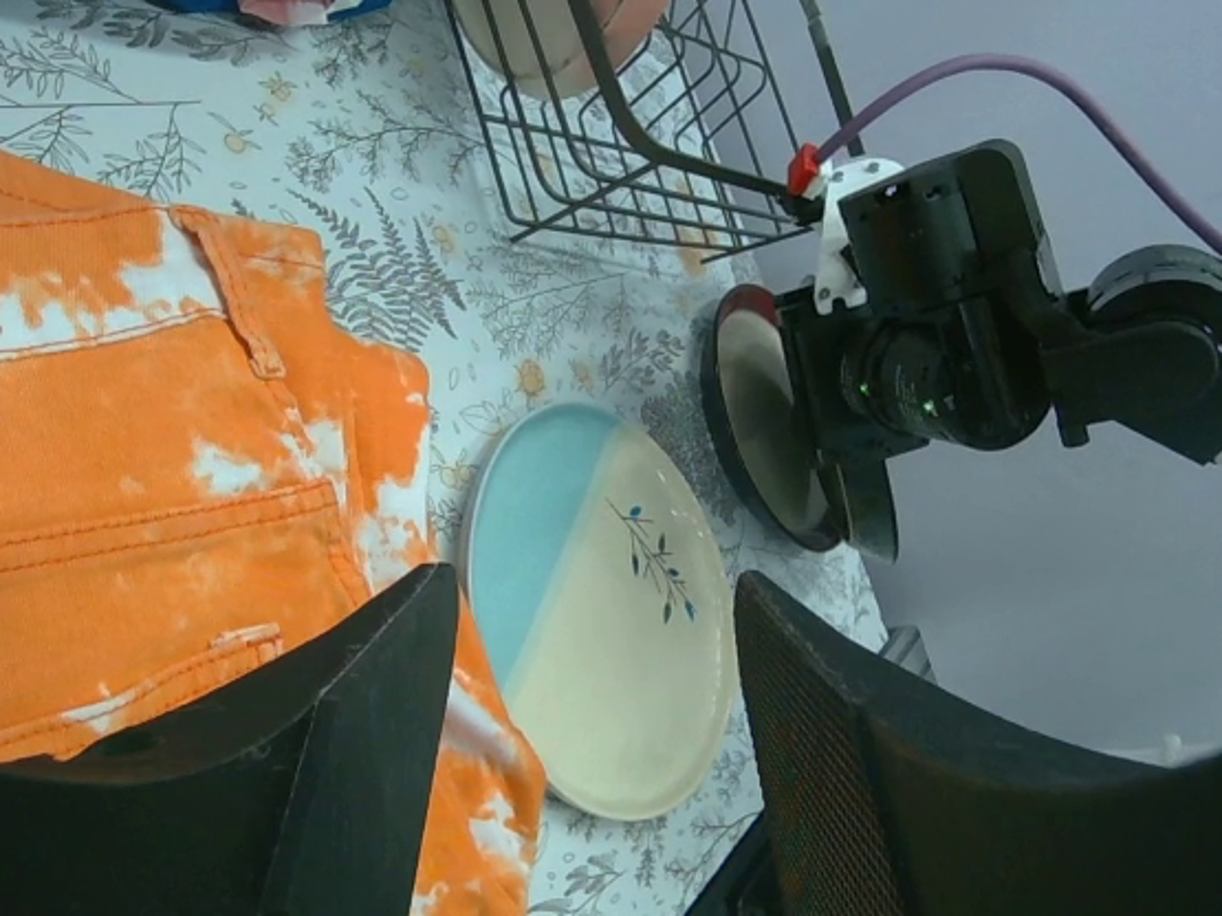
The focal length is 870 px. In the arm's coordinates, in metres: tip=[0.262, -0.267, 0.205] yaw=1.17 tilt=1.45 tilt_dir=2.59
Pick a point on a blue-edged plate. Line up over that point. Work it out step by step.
Blue-edged plate: at (593, 562)
Where the gripper would land: (115, 731)
Error right in the image: about 0.202 m
Error up in the image: about 0.119 m
Image right, in the arm's axes = (cos(yaw), sin(yaw)) = (cos(1.17), sin(1.17)) = (0.390, 0.921)
Image up, in the arm's axes = (-sin(yaw), cos(yaw)) = (-0.921, 0.390)
Move = error right * image right + error up * image up = 0.202 * (0.390, 0.921) + 0.119 * (-0.921, 0.390) = (-0.031, 0.232) m
Goal = tip + move = (0.262, -0.267) + (-0.031, 0.232) = (0.231, -0.035) m
Distance to move = sqrt((-0.031)^2 + 0.232^2) = 0.234 m
Lined up before the move (within 0.02 m)? 0.234 >= 0.02, so no
